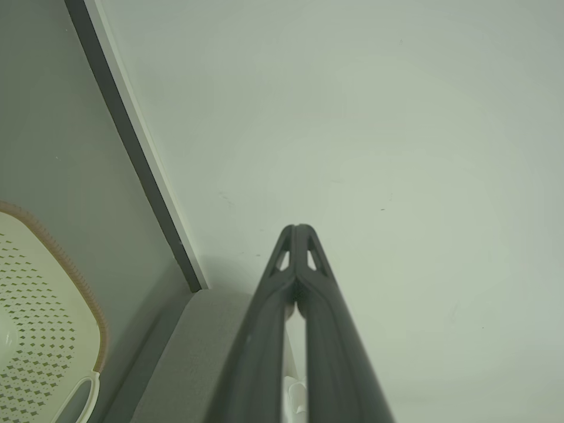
(1) If I'm looking through this camera, how far away is the basket?
Solution: 418 millimeters.
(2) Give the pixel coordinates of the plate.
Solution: Plate not found.
